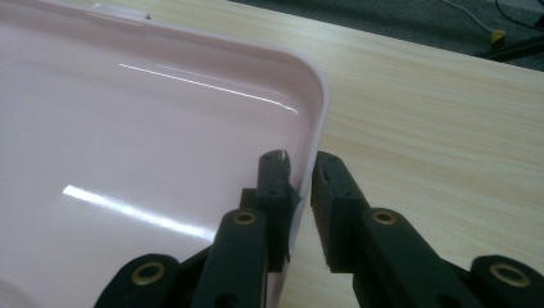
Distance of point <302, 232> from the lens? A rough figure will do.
20 cm
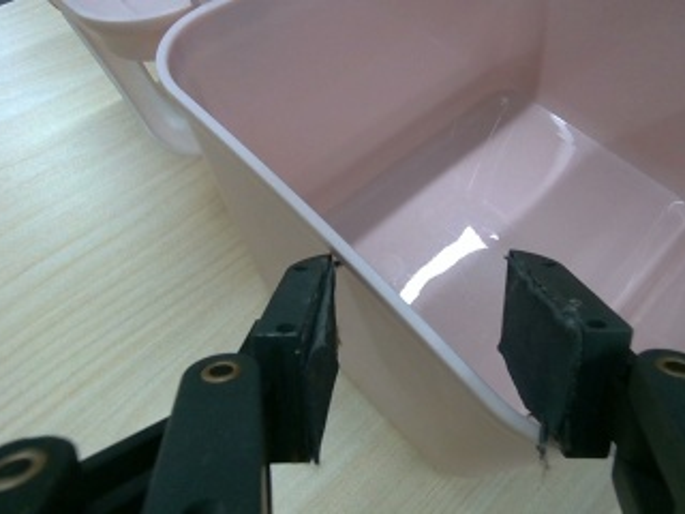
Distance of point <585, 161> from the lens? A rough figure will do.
26 cm
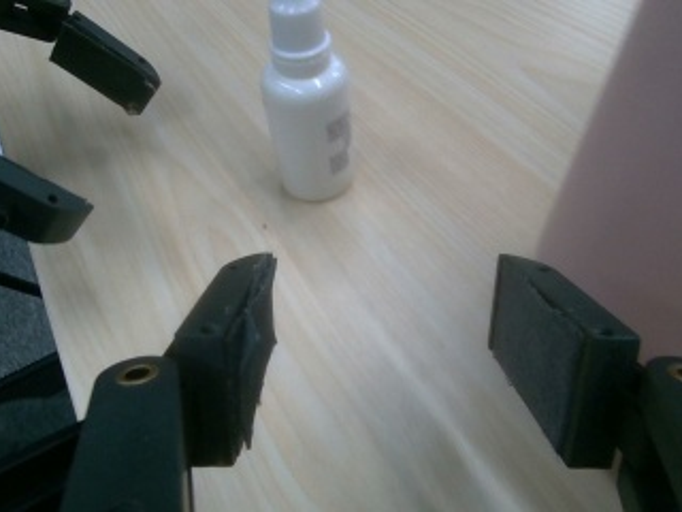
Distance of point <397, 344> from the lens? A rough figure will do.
15 cm
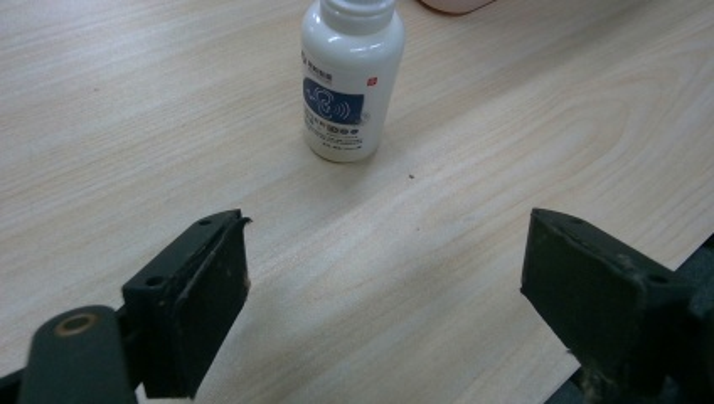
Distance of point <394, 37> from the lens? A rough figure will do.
10 cm
